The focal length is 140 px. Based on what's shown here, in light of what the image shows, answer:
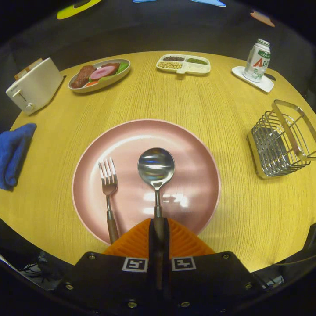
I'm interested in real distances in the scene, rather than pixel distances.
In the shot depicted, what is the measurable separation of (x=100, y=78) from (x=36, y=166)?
11.81 inches

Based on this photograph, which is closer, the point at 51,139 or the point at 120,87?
the point at 51,139

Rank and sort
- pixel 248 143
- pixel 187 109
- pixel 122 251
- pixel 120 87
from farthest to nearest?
pixel 120 87 > pixel 187 109 > pixel 248 143 > pixel 122 251

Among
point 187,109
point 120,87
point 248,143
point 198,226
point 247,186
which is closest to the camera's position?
point 198,226

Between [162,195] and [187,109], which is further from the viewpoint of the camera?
[187,109]

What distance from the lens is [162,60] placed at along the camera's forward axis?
355 mm

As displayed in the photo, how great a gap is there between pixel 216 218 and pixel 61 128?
0.365 meters

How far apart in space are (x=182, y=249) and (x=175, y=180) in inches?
4.59

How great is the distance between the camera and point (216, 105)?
10.22 inches

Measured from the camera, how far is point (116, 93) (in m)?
0.307

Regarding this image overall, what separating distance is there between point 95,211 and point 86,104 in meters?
0.281

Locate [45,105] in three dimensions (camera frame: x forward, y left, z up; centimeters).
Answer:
(32.8, 36.4, 20.1)

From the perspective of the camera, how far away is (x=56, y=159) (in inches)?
9.31

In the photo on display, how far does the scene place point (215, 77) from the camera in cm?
31.8

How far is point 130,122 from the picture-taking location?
21.3cm

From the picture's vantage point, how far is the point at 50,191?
20.7cm

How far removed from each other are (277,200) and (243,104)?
23.6 centimetres

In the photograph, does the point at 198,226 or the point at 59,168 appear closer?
the point at 198,226

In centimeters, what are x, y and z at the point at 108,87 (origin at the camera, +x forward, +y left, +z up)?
(32.4, 13.1, 21.5)

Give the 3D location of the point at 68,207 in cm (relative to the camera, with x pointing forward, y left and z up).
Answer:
(18.9, 14.7, -9.1)

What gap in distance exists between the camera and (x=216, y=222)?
6.42 inches

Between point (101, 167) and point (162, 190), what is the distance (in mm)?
98

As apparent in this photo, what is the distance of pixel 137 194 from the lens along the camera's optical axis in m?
0.186
